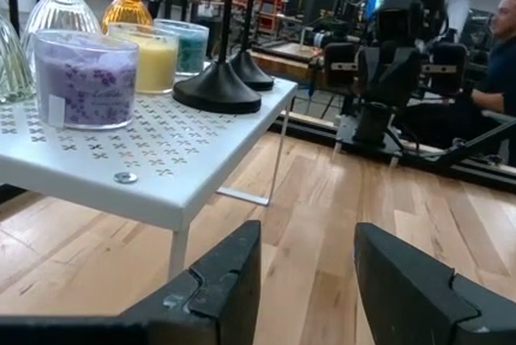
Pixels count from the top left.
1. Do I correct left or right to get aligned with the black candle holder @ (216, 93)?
left
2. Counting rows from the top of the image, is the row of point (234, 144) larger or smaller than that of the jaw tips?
smaller
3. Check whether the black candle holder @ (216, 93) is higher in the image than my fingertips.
yep
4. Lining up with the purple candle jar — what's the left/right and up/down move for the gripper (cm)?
left by 11.4, up by 4.3
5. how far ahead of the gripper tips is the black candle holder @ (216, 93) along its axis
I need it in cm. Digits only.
20.2
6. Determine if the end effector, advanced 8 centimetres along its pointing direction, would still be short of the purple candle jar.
yep
